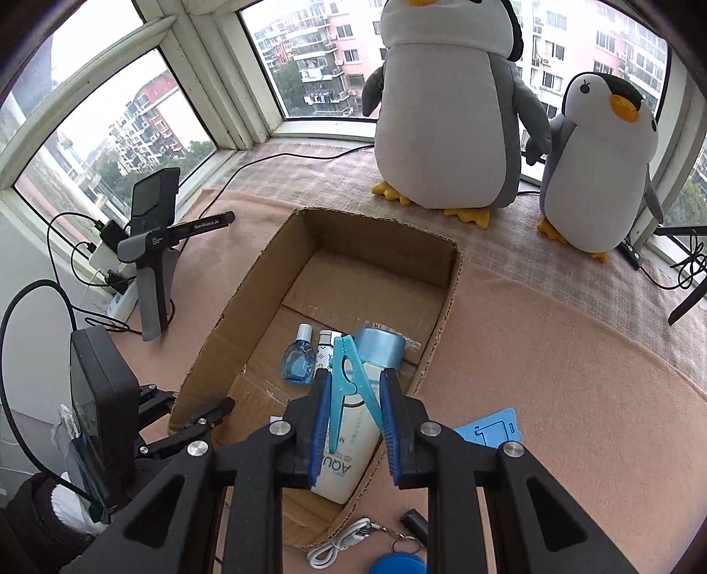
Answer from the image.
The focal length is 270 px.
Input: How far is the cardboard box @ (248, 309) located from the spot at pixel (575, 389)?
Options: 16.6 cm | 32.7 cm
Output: 32.7 cm
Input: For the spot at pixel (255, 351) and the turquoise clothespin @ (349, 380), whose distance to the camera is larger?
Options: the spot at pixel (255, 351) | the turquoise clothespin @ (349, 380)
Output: the spot at pixel (255, 351)
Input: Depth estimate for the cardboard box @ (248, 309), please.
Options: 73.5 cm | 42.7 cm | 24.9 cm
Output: 24.9 cm
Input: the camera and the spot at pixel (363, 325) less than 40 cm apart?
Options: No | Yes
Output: Yes
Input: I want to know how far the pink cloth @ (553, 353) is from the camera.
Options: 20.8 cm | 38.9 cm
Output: 20.8 cm
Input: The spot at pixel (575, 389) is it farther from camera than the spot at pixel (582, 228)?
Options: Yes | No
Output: No
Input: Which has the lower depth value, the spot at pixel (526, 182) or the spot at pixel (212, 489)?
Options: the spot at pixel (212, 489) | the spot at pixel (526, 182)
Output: the spot at pixel (212, 489)
